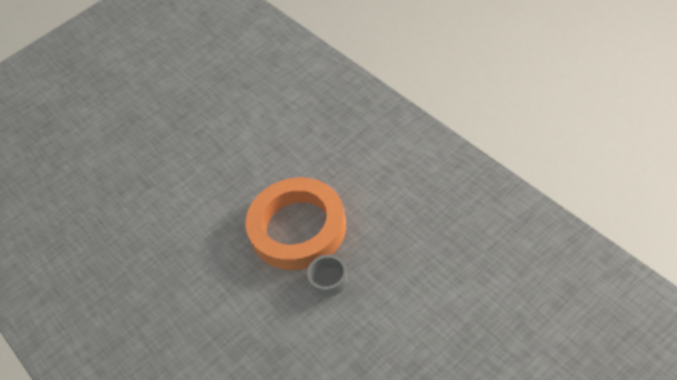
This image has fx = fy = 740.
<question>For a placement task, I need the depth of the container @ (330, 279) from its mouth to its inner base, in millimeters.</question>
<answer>18</answer>
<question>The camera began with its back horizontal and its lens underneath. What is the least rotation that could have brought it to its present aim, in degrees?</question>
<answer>38</answer>
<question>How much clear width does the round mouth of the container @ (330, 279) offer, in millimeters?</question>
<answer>37</answer>
